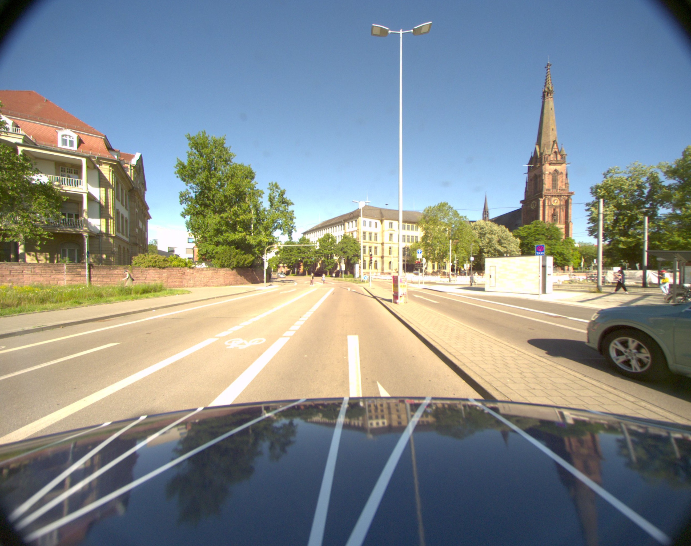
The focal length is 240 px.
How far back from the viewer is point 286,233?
34.5 metres

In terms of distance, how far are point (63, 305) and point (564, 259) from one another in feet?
341

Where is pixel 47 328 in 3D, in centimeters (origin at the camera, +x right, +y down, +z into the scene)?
(-961, 170, 779)

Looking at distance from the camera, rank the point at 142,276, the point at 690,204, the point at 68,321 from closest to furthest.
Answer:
the point at 68,321 → the point at 142,276 → the point at 690,204

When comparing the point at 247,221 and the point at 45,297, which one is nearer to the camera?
the point at 45,297

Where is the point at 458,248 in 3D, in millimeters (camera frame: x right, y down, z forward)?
(30340, -7324, 66073)

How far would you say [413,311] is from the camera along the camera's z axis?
9455 mm

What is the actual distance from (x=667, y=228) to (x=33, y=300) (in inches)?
2568

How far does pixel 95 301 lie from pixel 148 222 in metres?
61.3

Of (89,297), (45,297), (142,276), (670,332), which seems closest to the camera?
(670,332)

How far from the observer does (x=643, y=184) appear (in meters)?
42.0

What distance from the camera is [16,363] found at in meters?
5.01

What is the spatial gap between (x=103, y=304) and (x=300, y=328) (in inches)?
469

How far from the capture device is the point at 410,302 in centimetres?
1310

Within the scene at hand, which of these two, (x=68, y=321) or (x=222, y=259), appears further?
(x=222, y=259)

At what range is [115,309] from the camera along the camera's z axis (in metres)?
11.6

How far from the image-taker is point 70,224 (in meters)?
26.6

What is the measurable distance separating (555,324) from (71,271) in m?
31.3

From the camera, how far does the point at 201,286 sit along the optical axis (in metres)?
27.3

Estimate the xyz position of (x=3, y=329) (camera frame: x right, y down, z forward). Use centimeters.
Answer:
(-1060, 167, 750)

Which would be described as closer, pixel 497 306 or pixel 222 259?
pixel 497 306

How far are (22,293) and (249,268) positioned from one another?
2346cm

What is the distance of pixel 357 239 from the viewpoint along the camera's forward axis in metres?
70.5
